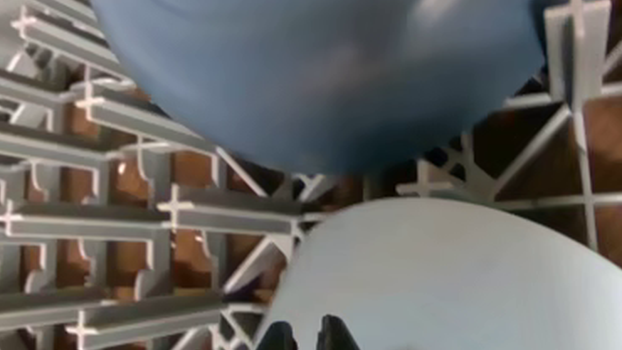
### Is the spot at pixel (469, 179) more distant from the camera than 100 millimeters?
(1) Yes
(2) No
1

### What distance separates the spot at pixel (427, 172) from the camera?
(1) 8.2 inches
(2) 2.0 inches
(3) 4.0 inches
1

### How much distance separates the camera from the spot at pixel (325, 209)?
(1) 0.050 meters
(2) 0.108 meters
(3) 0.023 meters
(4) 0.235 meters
4

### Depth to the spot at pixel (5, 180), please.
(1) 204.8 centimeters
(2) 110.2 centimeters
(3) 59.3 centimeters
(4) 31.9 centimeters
4

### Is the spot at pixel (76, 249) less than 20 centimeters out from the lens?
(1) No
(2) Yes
1

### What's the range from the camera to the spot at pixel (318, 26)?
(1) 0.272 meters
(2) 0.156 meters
2

